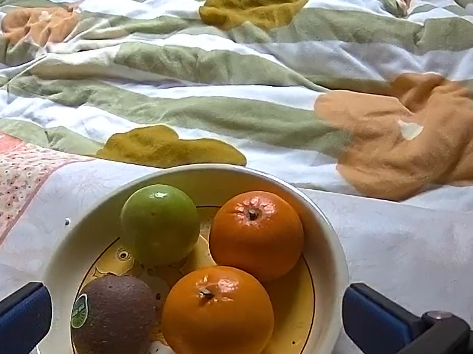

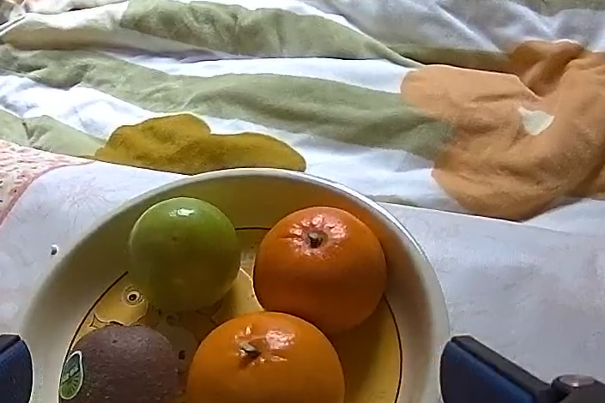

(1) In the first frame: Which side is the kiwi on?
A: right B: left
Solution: B
